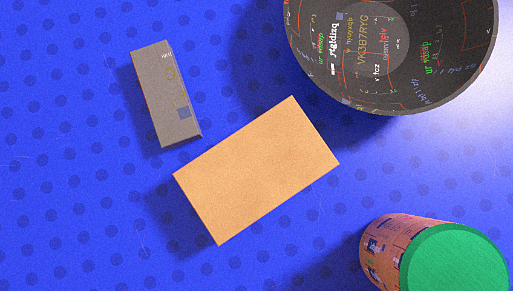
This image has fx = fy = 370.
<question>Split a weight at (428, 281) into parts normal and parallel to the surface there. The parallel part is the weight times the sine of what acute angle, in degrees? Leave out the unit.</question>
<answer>0</answer>
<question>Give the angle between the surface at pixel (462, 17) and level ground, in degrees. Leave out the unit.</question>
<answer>54</answer>
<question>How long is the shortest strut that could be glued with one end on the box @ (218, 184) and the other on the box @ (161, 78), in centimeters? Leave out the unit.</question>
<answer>2.0</answer>
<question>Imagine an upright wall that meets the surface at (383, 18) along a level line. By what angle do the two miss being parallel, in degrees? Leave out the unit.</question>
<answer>90</answer>
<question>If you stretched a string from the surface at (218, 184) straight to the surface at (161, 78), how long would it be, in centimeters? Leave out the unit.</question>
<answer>11.7</answer>
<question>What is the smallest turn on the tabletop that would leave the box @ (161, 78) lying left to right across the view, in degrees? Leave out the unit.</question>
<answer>70</answer>
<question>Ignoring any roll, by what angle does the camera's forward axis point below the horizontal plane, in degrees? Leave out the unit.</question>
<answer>83</answer>
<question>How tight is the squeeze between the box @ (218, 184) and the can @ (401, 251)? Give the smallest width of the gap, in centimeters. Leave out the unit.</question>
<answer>6.5</answer>
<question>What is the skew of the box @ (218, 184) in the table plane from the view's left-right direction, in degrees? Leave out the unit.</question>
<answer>34</answer>
